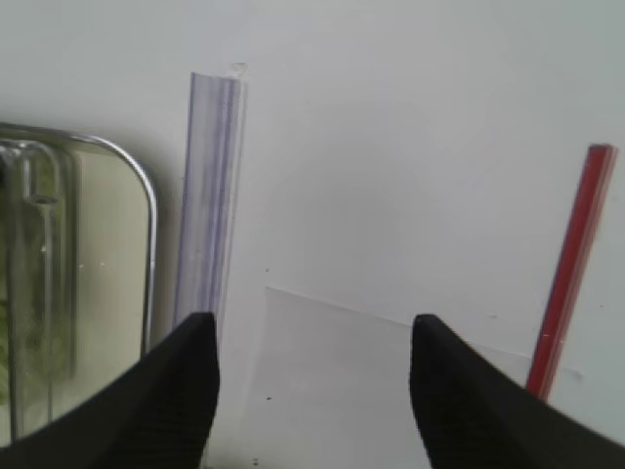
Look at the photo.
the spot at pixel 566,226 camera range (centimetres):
22
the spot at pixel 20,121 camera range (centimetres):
22
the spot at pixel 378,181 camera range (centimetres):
22
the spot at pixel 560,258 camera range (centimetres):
22
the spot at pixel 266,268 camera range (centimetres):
23
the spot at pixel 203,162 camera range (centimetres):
22
